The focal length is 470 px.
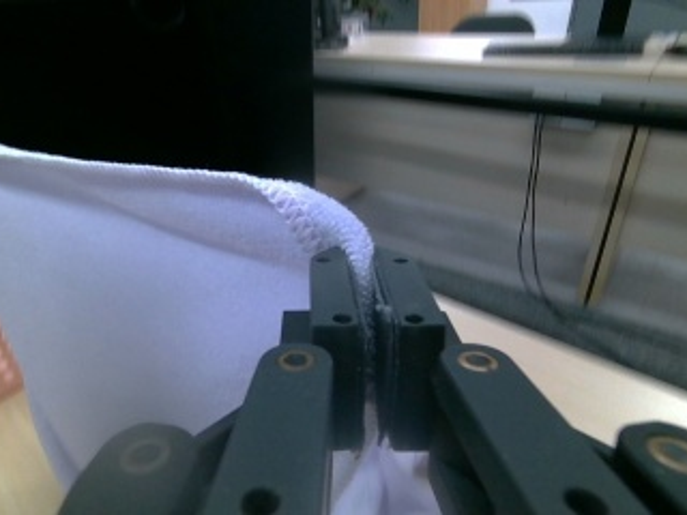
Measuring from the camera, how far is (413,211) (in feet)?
6.329

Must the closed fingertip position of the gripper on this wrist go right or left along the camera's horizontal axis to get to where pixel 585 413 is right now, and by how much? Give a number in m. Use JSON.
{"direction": "right", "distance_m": 0.212}

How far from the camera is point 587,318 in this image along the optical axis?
1486 millimetres

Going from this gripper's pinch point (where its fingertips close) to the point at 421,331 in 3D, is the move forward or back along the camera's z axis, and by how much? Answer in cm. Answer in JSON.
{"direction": "back", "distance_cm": 3.3}

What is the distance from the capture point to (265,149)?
4.465 feet

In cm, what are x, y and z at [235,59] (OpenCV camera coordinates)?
(-27.4, -50.0, 115.8)

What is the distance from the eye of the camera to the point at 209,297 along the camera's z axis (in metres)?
0.160

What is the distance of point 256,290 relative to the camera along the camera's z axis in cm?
15.2

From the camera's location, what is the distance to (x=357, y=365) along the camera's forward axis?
8.1 cm

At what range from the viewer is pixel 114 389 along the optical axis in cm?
17.5

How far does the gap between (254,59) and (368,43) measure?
56.7cm

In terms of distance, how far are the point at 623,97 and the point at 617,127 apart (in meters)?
0.136

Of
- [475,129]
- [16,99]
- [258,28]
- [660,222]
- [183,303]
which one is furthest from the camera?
[475,129]

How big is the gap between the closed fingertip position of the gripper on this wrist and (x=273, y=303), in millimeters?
45

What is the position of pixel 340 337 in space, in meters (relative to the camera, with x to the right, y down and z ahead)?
(-0.001, 0.014, 0.079)

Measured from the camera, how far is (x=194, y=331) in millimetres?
164

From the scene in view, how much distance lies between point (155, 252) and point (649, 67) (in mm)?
1305

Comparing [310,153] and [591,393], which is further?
[310,153]

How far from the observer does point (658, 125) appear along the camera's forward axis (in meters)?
1.150

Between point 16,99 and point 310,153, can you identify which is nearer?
point 16,99

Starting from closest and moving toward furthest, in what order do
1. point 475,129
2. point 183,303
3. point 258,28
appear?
1. point 183,303
2. point 258,28
3. point 475,129

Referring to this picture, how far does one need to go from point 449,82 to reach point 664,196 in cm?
64.8

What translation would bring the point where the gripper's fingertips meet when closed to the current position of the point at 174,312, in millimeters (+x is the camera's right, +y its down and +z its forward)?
(-63, 13, 51)

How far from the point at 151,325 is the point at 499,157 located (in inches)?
58.77

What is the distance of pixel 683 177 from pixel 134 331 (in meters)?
1.450

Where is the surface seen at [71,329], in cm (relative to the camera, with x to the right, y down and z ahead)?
(-10.4, 2.8, 17.3)

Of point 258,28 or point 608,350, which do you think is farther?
point 608,350
